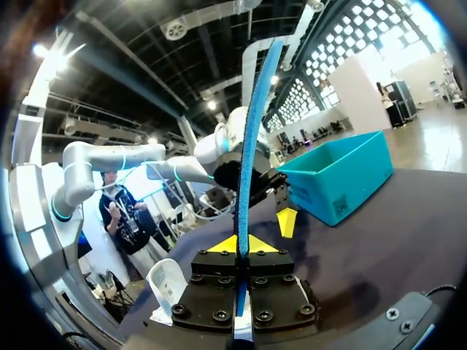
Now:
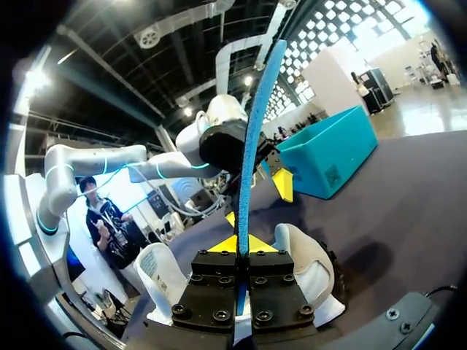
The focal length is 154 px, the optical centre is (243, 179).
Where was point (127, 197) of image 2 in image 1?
[143, 187]
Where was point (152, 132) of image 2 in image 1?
[175, 122]
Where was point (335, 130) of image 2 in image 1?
[351, 159]
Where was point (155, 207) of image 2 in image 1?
[169, 196]
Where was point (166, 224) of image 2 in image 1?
[178, 214]
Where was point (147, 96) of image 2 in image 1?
[172, 87]
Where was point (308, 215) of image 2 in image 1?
[310, 239]
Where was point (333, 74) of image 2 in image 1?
[358, 82]
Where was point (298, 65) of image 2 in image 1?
[324, 69]
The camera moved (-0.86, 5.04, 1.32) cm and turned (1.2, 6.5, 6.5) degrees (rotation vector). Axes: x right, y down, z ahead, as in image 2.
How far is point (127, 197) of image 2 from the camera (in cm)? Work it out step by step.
Match in image 1: (143, 187)
Lens distortion: too large to triangulate
Estimated depth ~ 153.3 cm
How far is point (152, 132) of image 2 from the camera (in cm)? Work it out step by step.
Match in image 1: (175, 122)
Lens distortion: too large to triangulate
Estimated depth ~ 577.2 cm
